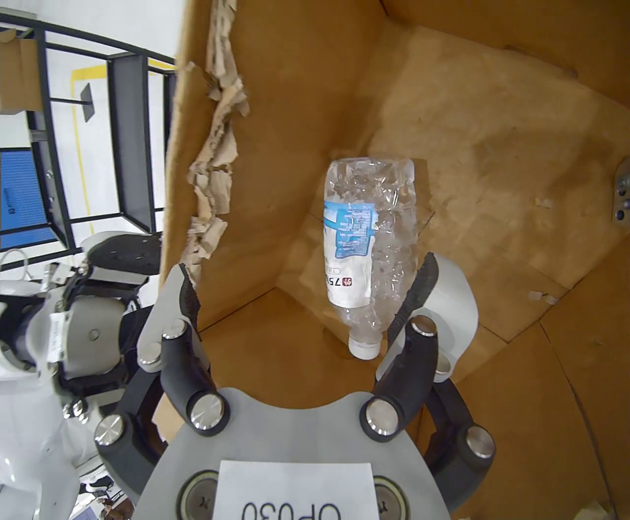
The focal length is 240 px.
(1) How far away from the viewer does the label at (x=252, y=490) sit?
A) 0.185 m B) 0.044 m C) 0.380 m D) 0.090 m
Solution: B
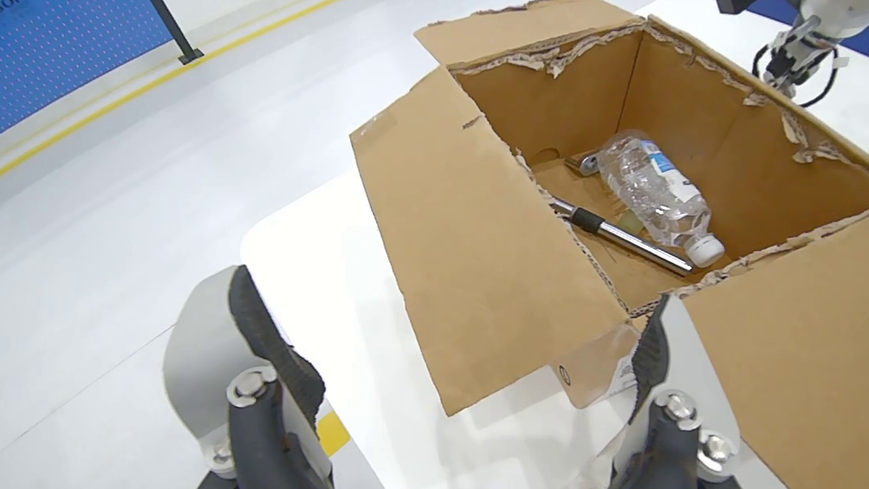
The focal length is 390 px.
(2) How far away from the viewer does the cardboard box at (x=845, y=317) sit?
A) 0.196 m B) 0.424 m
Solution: A
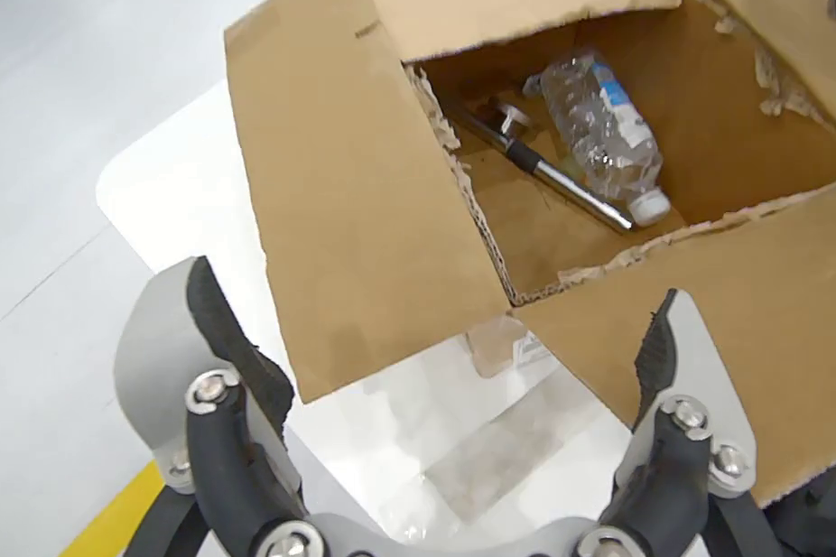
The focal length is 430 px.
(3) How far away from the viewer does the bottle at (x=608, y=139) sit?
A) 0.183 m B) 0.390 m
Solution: B
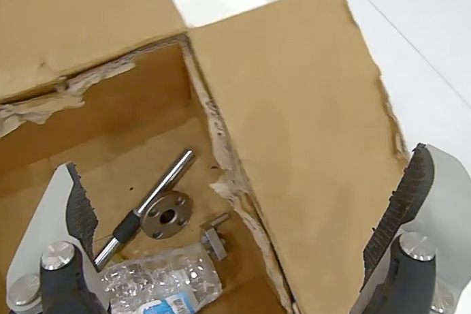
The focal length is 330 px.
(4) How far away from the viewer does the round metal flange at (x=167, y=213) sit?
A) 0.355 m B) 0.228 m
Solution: A
